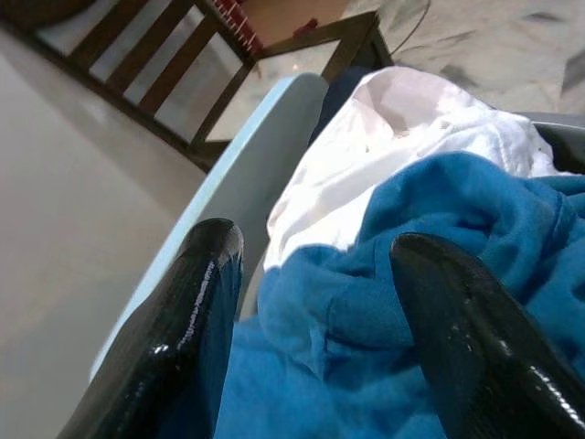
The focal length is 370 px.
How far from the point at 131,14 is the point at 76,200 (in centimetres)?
43.7

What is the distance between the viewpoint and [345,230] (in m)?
0.24

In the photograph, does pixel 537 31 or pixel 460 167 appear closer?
pixel 460 167

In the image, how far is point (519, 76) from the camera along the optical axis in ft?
3.28

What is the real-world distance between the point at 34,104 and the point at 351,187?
80.3cm

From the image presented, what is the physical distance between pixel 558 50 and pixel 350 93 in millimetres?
991

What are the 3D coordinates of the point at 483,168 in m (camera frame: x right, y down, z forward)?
(0.063, -0.017, 0.123)

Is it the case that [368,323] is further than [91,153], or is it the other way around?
[91,153]

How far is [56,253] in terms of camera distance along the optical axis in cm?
80.8

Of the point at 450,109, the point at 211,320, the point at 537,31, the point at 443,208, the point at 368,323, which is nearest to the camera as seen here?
the point at 211,320

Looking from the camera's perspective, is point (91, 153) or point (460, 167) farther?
point (91, 153)

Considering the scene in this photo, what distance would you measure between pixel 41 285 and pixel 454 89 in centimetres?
88.9

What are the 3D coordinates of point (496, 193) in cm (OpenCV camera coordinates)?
(6.4, -0.8, 11.7)

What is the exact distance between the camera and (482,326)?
62 millimetres

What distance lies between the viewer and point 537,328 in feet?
0.20

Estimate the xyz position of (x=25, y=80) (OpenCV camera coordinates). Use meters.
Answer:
(-0.559, -0.284, 0.755)

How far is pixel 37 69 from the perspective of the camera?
2.510ft

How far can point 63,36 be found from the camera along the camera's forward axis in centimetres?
78.1

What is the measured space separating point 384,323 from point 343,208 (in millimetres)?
148

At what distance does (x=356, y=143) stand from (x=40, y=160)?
77.0 cm

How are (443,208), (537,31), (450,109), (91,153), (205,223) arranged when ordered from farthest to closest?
(537,31) > (91,153) > (450,109) > (443,208) > (205,223)

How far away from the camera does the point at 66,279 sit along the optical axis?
826 mm

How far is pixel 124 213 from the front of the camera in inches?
35.20
